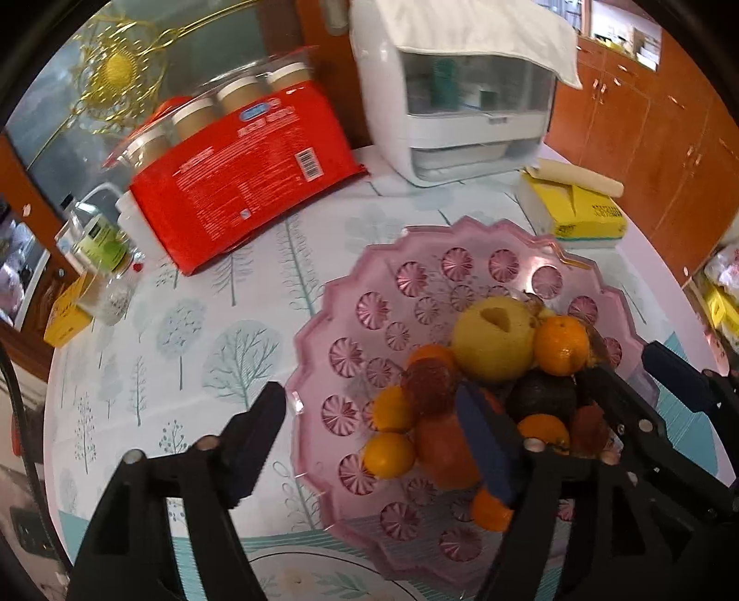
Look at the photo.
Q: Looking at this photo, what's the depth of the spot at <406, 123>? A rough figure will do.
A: approx. 10 in
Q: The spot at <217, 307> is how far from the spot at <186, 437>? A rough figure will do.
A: approx. 6 in
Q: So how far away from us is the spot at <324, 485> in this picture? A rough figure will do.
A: approx. 6 in
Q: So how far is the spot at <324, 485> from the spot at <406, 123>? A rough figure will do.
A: approx. 13 in
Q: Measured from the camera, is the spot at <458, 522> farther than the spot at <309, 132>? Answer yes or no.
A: no
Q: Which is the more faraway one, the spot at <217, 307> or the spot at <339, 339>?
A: the spot at <217, 307>
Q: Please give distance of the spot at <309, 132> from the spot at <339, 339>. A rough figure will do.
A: approx. 11 in
